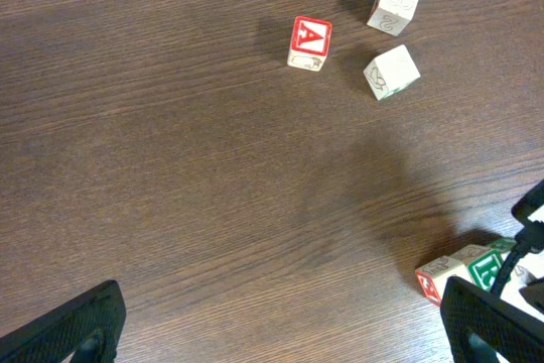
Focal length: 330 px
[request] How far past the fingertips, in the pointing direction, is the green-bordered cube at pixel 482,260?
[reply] 14.0 centimetres ahead.
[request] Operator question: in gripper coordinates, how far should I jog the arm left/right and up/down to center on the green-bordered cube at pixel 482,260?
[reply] Shift 16.1 centimetres right and 10.2 centimetres down.
